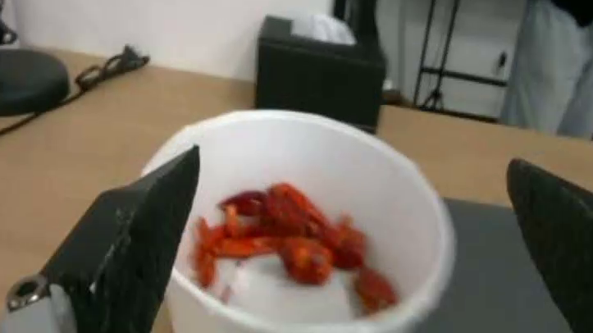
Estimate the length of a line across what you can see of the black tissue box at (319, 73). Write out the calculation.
True span ≈ 18.9 cm
Opposite edges: (258, 61), (382, 87)
Span in pixels = √((382 − 258)² + (87 − 61)²) = 127 px
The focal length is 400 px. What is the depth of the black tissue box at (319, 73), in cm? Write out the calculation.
Distance = focal length × true span / span in pixels = 400 × 18.9 / 127 = 59.5 cm
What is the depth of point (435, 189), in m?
0.538
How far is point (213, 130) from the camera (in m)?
0.367
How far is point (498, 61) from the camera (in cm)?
283.3
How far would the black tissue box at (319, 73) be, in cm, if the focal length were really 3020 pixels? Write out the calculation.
Distance = focal length × true span / span in pixels = 3020 × 18.9 / 127 = 449.4 cm
